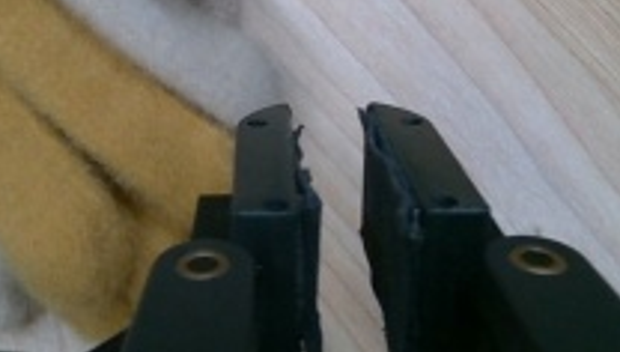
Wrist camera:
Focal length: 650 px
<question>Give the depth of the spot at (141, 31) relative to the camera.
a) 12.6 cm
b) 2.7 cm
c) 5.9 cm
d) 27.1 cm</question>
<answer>a) 12.6 cm</answer>
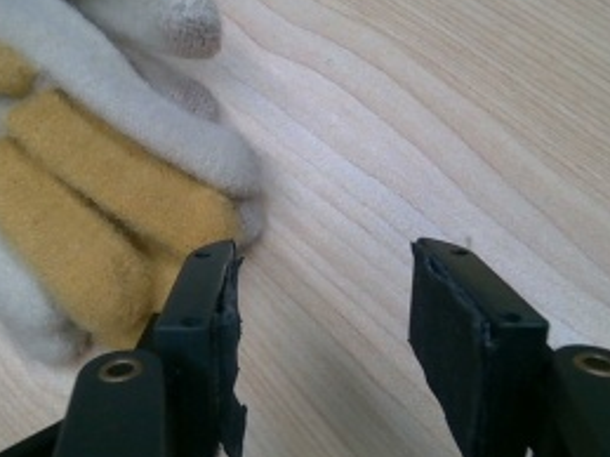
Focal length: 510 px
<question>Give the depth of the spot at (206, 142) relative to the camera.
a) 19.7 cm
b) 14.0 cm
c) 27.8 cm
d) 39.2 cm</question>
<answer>b) 14.0 cm</answer>
